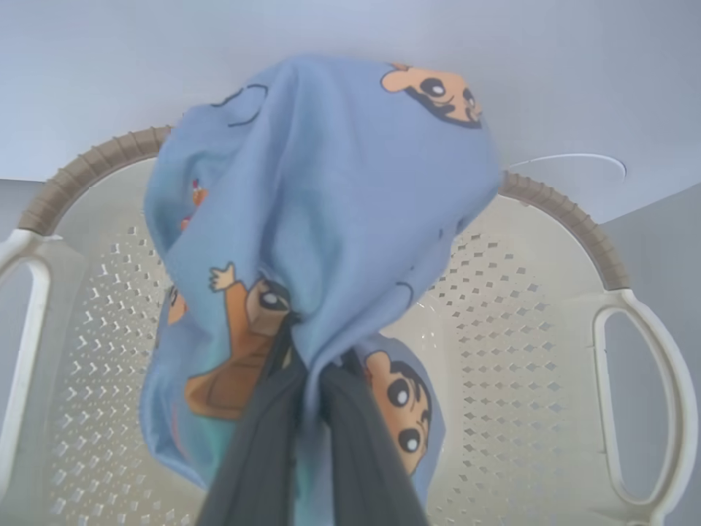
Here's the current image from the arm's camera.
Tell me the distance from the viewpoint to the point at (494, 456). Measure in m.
Roughly 0.262 m
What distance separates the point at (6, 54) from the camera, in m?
Roughly 0.120 m
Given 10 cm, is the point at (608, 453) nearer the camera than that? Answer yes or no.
No
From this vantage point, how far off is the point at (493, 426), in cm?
Roughly 27.0 cm
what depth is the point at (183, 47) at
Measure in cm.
Roughly 12.2 cm
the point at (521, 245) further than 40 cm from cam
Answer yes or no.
No
